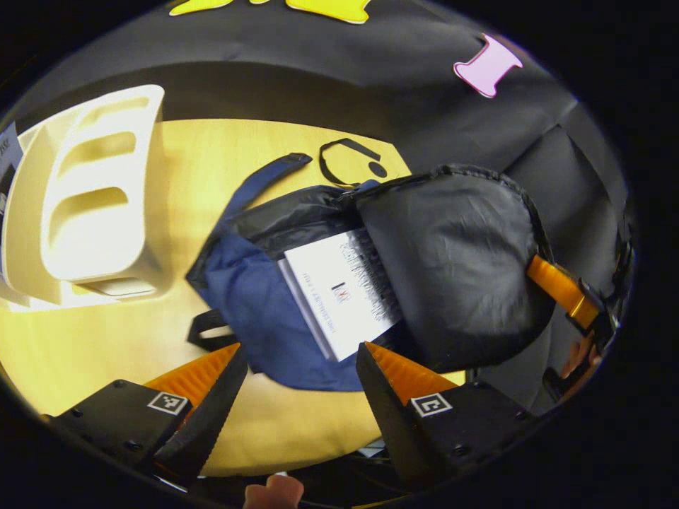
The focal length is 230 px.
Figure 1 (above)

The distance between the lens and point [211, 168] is 0.300 metres.
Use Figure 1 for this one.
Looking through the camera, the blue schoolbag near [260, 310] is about 0.239 metres away.
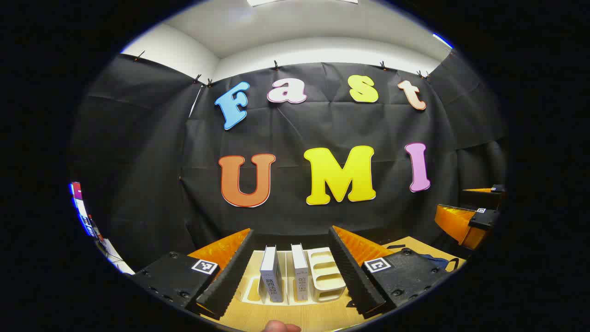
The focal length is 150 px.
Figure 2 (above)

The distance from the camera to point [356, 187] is 0.486 metres.
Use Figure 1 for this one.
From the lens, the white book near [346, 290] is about 0.277 metres away.
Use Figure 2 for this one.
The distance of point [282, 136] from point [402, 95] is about 0.656 metres.
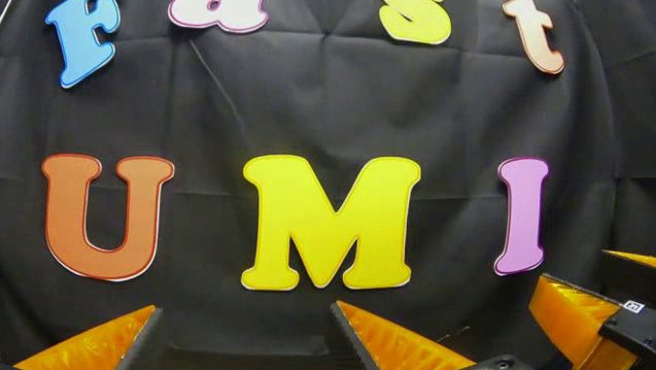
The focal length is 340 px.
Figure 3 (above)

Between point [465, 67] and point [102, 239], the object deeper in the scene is point [465, 67].
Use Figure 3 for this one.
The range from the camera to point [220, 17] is 0.387 metres.
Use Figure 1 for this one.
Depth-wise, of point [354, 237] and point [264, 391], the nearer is point [264, 391].
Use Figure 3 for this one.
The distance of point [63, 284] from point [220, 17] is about 0.518 metres.
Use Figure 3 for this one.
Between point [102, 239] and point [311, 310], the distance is 0.336 metres.
